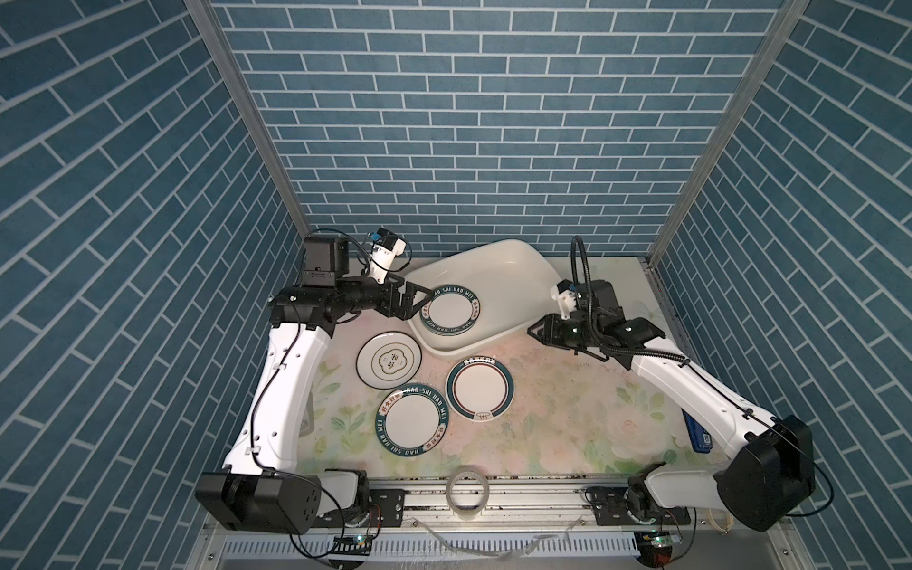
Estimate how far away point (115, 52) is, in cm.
54.7
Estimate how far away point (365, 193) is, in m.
1.068
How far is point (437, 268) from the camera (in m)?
1.113
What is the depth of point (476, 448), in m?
0.836
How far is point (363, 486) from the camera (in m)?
0.669
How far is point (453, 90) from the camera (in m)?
0.843
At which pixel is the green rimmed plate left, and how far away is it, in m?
(412, 419), 0.867 m
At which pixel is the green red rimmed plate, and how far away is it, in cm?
(479, 388), 92.6 cm
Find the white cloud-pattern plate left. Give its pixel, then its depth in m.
(386, 360), 0.975 m
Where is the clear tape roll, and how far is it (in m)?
(462, 513), 0.714 m
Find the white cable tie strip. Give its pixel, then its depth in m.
(504, 555), 0.699 m
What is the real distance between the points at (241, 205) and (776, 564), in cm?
141.0
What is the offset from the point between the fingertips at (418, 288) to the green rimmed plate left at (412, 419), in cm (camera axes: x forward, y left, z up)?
16.2, 4.2, -32.3
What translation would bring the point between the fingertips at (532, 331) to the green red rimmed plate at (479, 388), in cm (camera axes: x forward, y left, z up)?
11.3, 12.2, -16.3
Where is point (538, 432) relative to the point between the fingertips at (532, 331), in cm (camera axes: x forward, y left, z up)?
5.1, -2.4, -25.6
